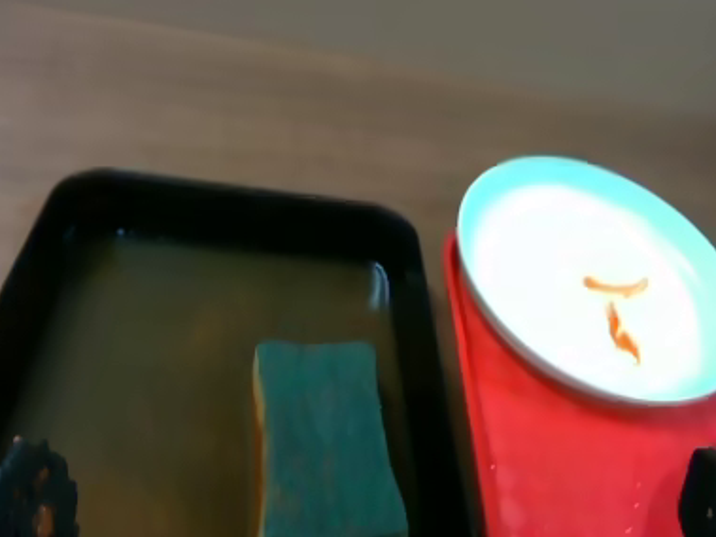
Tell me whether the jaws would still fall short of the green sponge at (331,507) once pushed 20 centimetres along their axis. No
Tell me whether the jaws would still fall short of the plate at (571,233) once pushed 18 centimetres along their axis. Yes
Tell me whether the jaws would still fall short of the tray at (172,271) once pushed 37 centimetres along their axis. No
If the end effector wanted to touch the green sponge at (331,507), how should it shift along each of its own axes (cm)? 1.6 centimetres left, 10.4 centimetres down, 9.0 centimetres forward
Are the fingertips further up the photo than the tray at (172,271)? No
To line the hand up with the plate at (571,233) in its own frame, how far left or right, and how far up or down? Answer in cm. 12.7 centimetres right, 8.6 centimetres down
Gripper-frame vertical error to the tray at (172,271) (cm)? 7.2 centimetres down
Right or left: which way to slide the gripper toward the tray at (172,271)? Left
